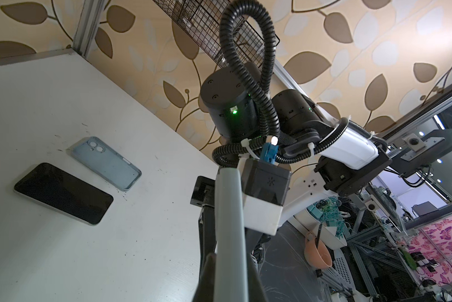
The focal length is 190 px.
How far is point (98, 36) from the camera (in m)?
0.644
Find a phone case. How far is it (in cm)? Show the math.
Pixel: (93, 152)
Edges: (98, 174), (114, 150)
Size in the image = sqrt((114 - 98)^2 + (174 - 150)^2) = 29 px
Physical size ≈ 7.3 cm
Depth = focal length * physical size / size in the image = 190 * 7.3 / 29 = 47.8 cm
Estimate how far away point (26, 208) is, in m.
0.321
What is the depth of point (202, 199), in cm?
21.4
